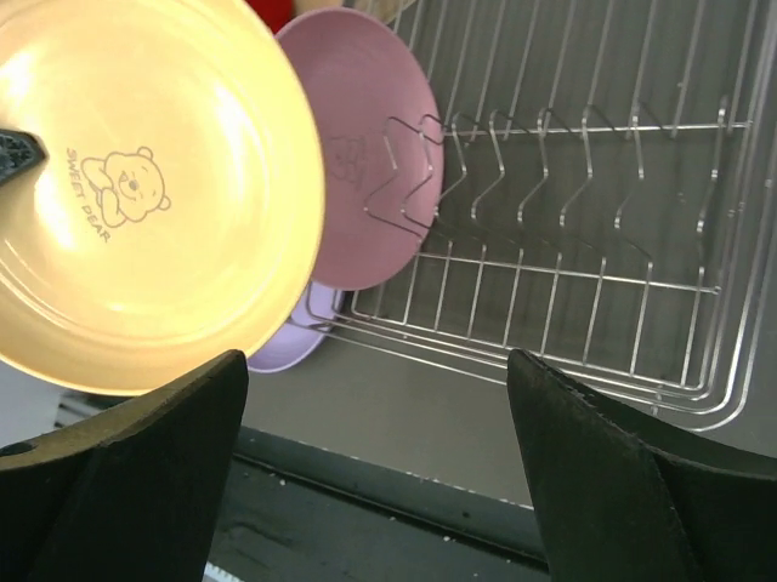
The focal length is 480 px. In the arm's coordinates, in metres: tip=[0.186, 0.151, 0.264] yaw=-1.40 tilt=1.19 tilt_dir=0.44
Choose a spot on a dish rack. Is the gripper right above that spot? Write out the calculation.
Dish rack: at (600, 241)
Where the gripper would land: (563, 388)
Error right in the picture: about 0.036 m
Error up in the picture: about 0.108 m
Picture right, in the arm's axes = (cos(yaw), sin(yaw)) = (cos(-1.40), sin(-1.40)) = (0.170, -0.985)
Picture up, in the arm's axes = (-sin(yaw), cos(yaw)) = (0.985, 0.170)
Move = error right * picture right + error up * picture up = 0.036 * (0.170, -0.985) + 0.108 * (0.985, 0.170) = (0.113, -0.017) m
Goal = tip + move = (0.186, 0.151) + (0.113, -0.017) = (0.299, 0.134) m
Length of the move = sqrt(0.113^2 + (-0.017)^2) = 0.114 m
Lined up (within 0.02 m)? 0.114 >= 0.02, so no
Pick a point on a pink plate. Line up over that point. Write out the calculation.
Pink plate: at (362, 79)
Where the gripper would land: (563, 388)
Error right in the picture: about -0.103 m
Error up in the picture: about 0.230 m
Picture right, in the arm's axes = (cos(yaw), sin(yaw)) = (cos(-1.40), sin(-1.40)) = (0.170, -0.985)
Picture up, in the arm's axes = (-sin(yaw), cos(yaw)) = (0.985, 0.170)
Move = error right * picture right + error up * picture up = -0.103 * (0.170, -0.985) + 0.230 * (0.985, 0.170) = (0.209, 0.141) m
Goal = tip + move = (0.186, 0.151) + (0.209, 0.141) = (0.395, 0.292) m
Length of the move = sqrt(0.209^2 + 0.141^2) = 0.252 m
Lined up to begin with (within 0.02 m)? 0.252 >= 0.02, so no
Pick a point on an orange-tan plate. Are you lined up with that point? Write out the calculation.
Orange-tan plate: at (163, 233)
Where the gripper would land: (563, 388)
Error right in the picture: about -0.126 m
Error up in the picture: about 0.067 m
Picture right, in the arm's axes = (cos(yaw), sin(yaw)) = (cos(-1.40), sin(-1.40)) = (0.170, -0.985)
Picture up, in the arm's axes = (-sin(yaw), cos(yaw)) = (0.985, 0.170)
Move = error right * picture right + error up * picture up = -0.126 * (0.170, -0.985) + 0.067 * (0.985, 0.170) = (0.045, 0.136) m
Goal = tip + move = (0.186, 0.151) + (0.045, 0.136) = (0.231, 0.287) m
Length of the move = sqrt(0.045^2 + 0.136^2) = 0.143 m
Lined up (within 0.02 m)? 0.143 >= 0.02, so no
